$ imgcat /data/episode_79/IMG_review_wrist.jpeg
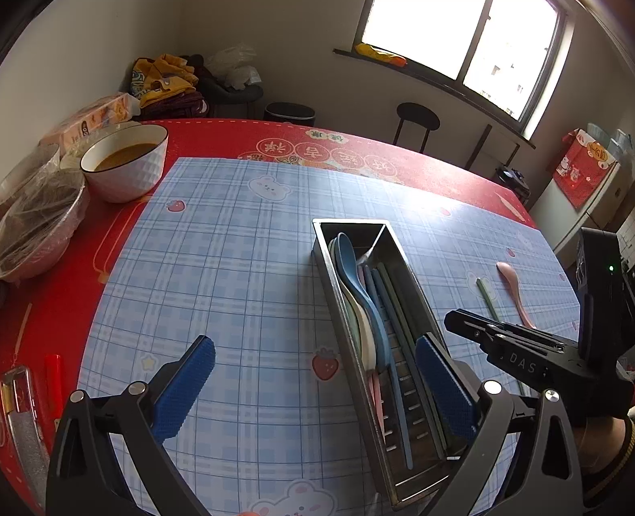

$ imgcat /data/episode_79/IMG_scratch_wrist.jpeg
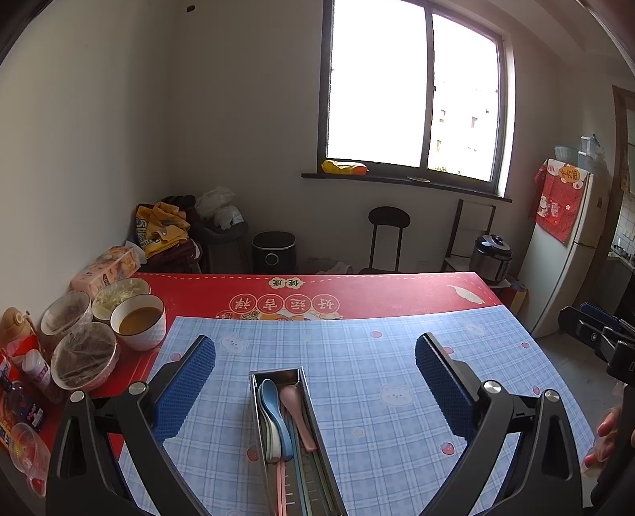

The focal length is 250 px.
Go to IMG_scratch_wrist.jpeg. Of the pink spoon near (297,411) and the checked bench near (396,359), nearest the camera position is the pink spoon.
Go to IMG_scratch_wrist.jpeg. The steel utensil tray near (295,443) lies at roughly 31.0 cm from the camera.
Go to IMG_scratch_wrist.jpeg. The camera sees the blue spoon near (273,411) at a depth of 34.2 cm.
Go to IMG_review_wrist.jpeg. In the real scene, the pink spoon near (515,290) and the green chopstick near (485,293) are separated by 8.9 cm, point to point.
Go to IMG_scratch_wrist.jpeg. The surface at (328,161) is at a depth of 131.5 cm.
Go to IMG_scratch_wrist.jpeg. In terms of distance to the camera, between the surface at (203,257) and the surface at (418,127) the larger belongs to the surface at (418,127).
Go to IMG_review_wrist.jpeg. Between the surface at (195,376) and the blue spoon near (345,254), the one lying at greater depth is the blue spoon near (345,254).
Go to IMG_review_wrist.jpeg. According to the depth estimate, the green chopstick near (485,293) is 30.6 cm from the camera.
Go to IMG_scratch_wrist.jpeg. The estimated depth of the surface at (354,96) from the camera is 125.2 cm.
